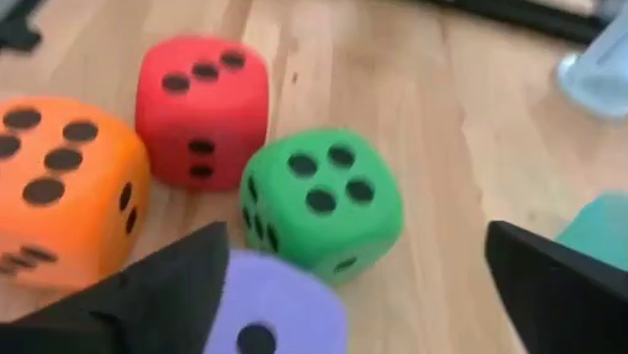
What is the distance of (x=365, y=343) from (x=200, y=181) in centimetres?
15.4

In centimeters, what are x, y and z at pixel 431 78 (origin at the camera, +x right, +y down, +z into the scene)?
(12.6, -10.6, 43.0)

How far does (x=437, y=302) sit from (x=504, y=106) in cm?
25.4

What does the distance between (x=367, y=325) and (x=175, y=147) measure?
6.58 inches

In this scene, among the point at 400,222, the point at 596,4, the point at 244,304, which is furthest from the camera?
the point at 596,4

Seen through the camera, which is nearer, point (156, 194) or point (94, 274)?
point (94, 274)

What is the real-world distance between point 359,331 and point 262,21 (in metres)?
0.315

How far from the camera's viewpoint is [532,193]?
370 millimetres

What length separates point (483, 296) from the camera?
29.6 centimetres

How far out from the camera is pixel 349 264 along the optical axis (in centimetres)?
24.2

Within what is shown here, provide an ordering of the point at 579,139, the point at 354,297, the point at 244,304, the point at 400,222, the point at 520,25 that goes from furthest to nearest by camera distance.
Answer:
the point at 520,25 → the point at 579,139 → the point at 354,297 → the point at 400,222 → the point at 244,304

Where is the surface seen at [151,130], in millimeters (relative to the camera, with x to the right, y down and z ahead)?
(-96, -28, 236)

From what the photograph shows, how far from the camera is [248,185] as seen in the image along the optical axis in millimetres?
240

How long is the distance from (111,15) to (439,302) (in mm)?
374

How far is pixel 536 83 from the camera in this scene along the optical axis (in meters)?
0.476

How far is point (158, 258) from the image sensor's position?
8.2 cm

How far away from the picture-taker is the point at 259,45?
0.394 m

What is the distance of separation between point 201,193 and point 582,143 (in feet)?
1.321

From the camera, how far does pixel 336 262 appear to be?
0.226 metres

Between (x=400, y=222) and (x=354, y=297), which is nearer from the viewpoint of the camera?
(x=400, y=222)

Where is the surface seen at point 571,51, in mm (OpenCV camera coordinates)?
(352, -172, 539)

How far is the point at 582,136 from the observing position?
0.439 m

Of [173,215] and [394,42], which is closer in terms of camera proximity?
[173,215]
